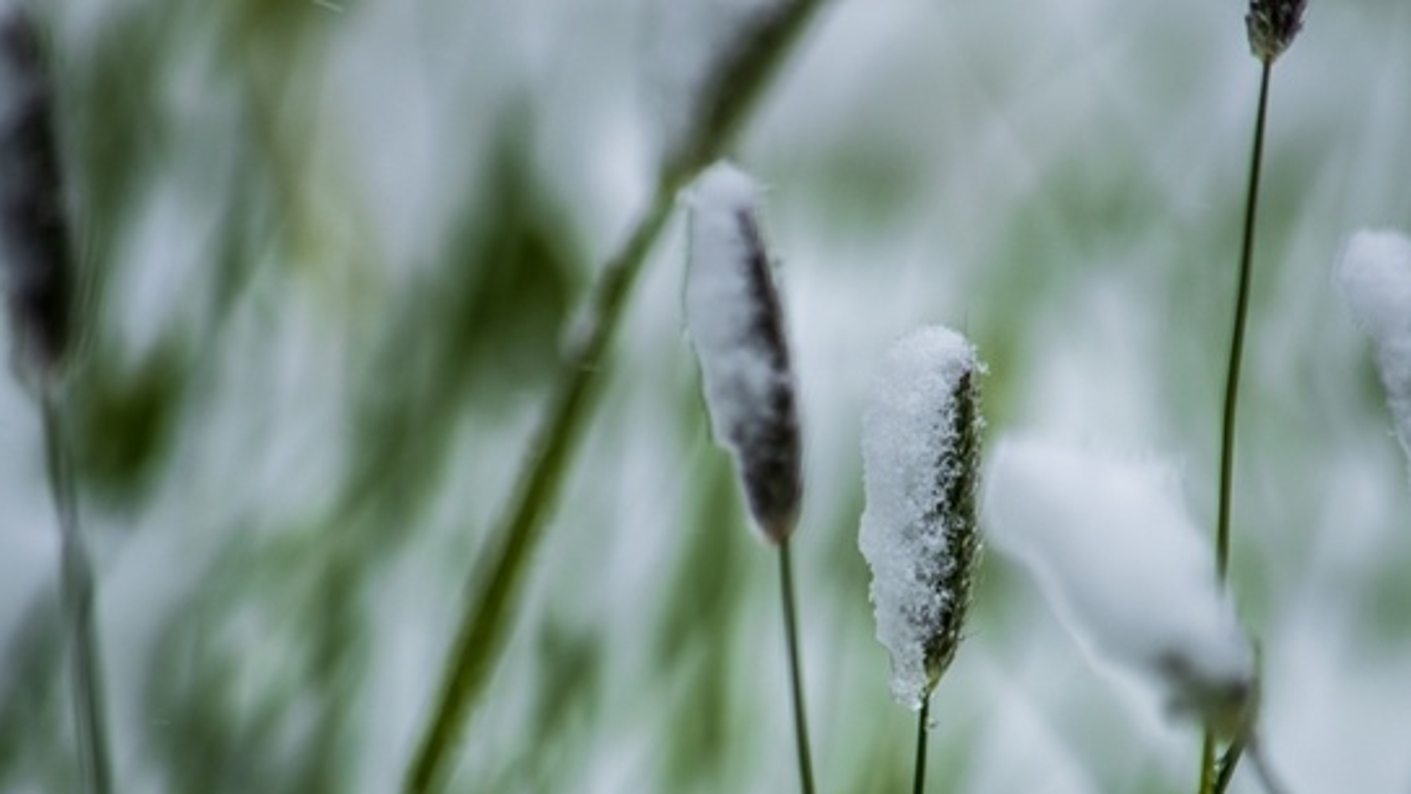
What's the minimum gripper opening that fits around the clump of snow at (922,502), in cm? 1.2
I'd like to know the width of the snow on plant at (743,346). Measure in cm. 1.0
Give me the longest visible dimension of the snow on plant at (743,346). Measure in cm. 4.3
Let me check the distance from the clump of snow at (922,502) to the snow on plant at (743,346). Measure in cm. 2.8
